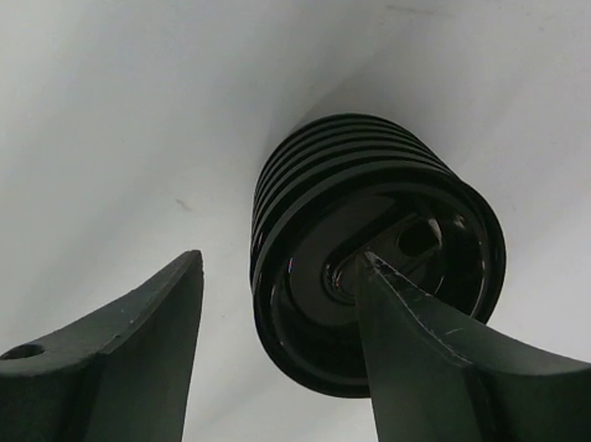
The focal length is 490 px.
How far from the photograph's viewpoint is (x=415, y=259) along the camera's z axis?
7.31 inches

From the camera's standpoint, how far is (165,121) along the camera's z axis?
8.80 inches

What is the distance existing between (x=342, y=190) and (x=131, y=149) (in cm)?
11.6

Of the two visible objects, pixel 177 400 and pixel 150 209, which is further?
pixel 150 209

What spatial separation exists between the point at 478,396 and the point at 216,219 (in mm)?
199

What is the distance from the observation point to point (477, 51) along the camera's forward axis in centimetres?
22.6

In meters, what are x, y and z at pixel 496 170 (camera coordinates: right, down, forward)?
(0.104, -0.026, 0.252)

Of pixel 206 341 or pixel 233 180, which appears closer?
pixel 233 180

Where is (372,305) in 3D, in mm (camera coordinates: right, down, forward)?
(20, 21, 125)

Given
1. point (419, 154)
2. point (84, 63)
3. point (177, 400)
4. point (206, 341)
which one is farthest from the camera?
point (206, 341)

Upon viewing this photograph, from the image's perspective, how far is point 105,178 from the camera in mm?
232

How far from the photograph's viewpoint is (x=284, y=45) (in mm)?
215

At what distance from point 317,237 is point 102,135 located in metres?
0.118

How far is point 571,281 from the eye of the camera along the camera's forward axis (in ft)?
0.939

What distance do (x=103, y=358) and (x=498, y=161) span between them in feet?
0.750

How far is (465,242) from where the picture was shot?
176 millimetres

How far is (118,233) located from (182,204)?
0.037m

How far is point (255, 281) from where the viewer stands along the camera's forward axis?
0.167 meters

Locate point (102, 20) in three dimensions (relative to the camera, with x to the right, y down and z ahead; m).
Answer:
(-0.084, -0.087, 0.203)

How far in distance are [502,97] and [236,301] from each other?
0.173 metres

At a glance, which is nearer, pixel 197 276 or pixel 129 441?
pixel 129 441

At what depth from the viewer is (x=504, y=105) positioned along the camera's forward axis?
0.238 meters

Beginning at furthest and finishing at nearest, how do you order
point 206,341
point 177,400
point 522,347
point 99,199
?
1. point 206,341
2. point 99,199
3. point 177,400
4. point 522,347
